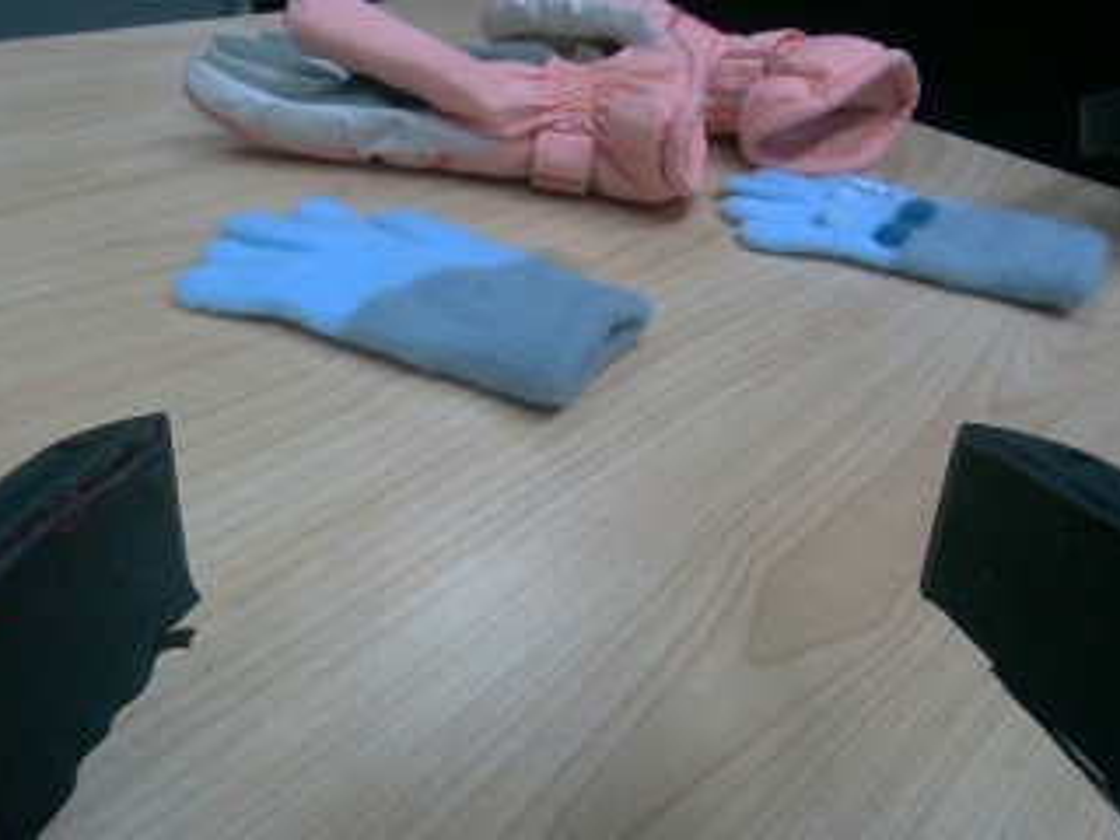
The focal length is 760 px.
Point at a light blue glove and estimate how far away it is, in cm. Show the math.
Position in the image: (393, 281)
Edges: (221, 237), (626, 349)
Size in pixels = sqrt((626 - 221)^2 + (349 - 237)^2) = 420 px
Real size: about 13.4 cm
Distance from the camera = focal length * real size / size in pixels = 760 * 13.4 / 420 = 24.2 cm
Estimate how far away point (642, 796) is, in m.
0.124
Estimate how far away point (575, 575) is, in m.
0.158
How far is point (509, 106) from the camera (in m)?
0.278
